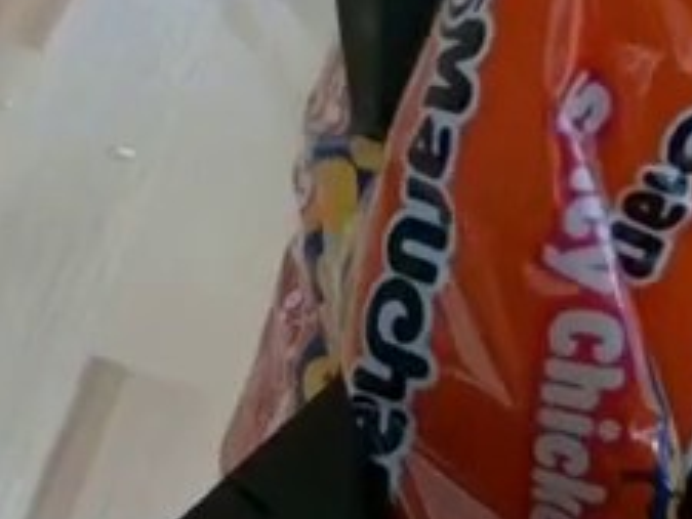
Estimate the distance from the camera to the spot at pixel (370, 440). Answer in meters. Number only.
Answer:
0.082
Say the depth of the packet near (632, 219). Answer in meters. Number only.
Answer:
0.071
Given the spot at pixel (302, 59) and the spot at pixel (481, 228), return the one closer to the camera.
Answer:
spot at pixel (481, 228)
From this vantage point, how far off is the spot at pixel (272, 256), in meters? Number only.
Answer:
0.286
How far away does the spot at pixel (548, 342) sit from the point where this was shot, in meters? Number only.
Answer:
0.072
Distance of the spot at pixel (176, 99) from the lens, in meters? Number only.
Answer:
0.298
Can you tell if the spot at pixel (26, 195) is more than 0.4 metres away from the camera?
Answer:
No.
